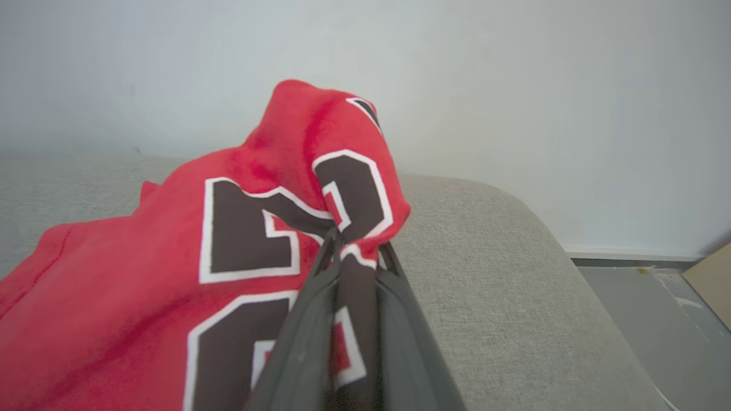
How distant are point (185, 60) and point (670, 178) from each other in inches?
30.90

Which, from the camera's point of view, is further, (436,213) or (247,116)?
(247,116)

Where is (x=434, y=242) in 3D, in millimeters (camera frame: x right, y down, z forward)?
(58, 14, 231)

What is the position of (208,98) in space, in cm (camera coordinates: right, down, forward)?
(-20.1, -16.5, 35.6)

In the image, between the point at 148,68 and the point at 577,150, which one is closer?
the point at 148,68

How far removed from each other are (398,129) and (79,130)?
44.7 centimetres

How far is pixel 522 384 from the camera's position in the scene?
157mm

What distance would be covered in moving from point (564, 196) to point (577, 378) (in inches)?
16.34

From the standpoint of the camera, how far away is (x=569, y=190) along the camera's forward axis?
477 millimetres

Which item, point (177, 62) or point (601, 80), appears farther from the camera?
point (601, 80)

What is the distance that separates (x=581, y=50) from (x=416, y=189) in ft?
0.932

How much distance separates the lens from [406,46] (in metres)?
0.326

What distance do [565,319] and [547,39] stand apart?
32.7 centimetres

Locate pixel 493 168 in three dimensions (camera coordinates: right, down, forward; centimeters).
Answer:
(20.4, -9.2, 44.1)

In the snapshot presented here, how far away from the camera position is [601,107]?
1.253 ft

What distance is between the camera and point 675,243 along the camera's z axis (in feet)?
2.027

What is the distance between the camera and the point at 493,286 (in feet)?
0.675

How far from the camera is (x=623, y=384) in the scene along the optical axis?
0.168 m

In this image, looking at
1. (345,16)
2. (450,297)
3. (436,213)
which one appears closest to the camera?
(450,297)

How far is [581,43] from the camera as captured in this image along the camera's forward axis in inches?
12.94

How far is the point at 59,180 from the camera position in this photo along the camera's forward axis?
0.727ft

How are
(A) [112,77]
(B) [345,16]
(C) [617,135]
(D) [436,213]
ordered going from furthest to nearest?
(C) [617,135], (A) [112,77], (B) [345,16], (D) [436,213]

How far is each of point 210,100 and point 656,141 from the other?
665 mm
